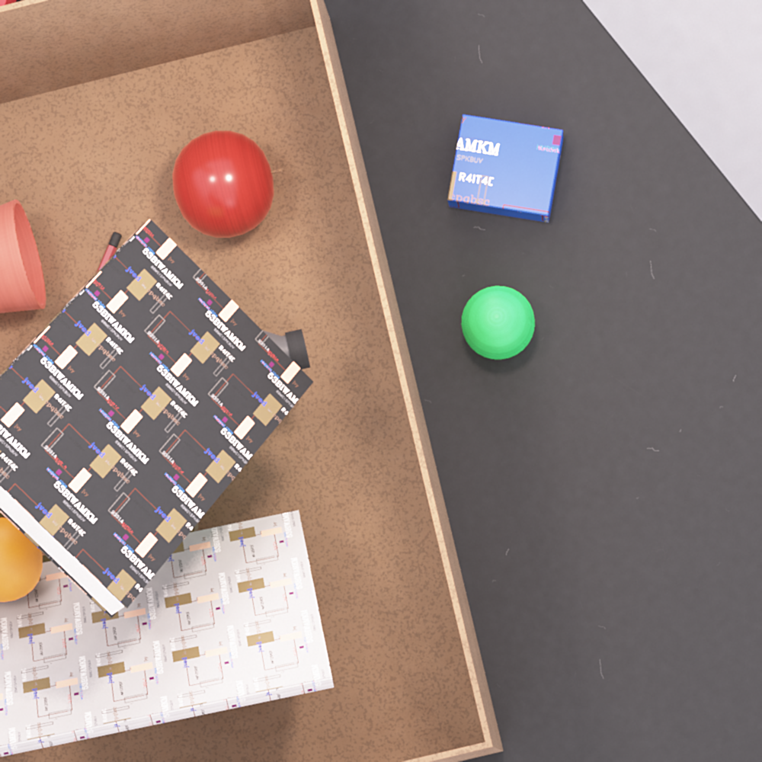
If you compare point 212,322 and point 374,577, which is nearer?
point 212,322

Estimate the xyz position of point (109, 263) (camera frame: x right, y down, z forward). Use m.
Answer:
(-0.194, -0.084, 1.900)

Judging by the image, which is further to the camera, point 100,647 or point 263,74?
point 263,74

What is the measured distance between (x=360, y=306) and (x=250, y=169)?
0.14m

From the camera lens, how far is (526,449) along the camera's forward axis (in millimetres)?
2075

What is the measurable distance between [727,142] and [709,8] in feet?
0.52

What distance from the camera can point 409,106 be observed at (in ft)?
6.97

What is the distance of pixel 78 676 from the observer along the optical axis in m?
1.88

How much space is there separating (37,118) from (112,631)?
0.47 metres

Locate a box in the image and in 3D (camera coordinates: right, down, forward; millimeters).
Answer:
[505, 168], at (98, -166, 2082)

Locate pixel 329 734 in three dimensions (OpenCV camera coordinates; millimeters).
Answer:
(-40, 272, 2050)

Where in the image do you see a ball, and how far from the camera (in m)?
(497,322), 2.034 m

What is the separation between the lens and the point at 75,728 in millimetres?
1839

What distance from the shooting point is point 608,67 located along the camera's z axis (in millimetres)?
2116

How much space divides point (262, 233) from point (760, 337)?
0.40 meters

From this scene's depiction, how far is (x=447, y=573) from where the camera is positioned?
72.62 inches

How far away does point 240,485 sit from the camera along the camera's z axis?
208.5 centimetres

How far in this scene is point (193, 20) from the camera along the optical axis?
2.05 m
